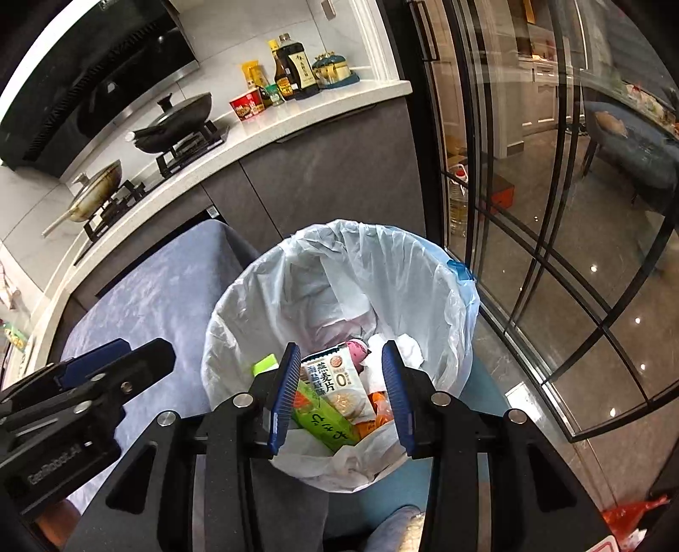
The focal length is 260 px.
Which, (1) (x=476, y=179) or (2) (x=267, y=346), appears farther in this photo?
(1) (x=476, y=179)

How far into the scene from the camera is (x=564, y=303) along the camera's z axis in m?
0.491

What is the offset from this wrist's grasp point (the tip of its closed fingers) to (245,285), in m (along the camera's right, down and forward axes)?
(-0.109, -0.036, 0.155)

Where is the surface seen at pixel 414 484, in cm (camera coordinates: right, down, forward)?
(11.5, 31.1, 31.5)

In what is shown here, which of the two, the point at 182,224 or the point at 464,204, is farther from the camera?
the point at 464,204

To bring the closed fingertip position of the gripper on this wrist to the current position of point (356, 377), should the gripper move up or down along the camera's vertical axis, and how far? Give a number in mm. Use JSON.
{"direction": "down", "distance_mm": 80}

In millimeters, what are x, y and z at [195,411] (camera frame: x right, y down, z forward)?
(-134, 116, 197)

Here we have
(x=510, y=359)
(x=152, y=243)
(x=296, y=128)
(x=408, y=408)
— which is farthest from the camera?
(x=510, y=359)

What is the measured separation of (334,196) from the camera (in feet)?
2.515

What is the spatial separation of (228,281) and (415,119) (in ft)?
2.334

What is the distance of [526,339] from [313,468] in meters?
0.917

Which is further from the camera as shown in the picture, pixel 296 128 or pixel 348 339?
pixel 296 128

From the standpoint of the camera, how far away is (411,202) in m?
0.884

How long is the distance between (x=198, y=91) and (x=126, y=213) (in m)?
0.637

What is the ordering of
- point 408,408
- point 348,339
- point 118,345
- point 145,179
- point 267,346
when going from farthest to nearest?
point 145,179 > point 348,339 > point 267,346 > point 118,345 > point 408,408

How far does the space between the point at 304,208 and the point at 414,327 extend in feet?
1.848

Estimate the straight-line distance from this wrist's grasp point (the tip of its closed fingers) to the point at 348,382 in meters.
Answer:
0.212

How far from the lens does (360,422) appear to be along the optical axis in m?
0.313

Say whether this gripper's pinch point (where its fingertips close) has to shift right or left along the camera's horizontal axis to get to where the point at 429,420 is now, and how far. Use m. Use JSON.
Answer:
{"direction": "right", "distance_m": 0.026}

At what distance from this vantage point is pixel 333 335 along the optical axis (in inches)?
16.90

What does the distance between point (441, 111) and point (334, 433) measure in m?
0.885

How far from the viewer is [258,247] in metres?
0.792

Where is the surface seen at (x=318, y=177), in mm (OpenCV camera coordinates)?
(-64, -308, 706)

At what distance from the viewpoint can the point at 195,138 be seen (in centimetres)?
72.4

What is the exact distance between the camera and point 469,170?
0.607 meters

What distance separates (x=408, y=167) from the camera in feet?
2.566

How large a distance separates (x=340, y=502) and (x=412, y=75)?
1021 millimetres
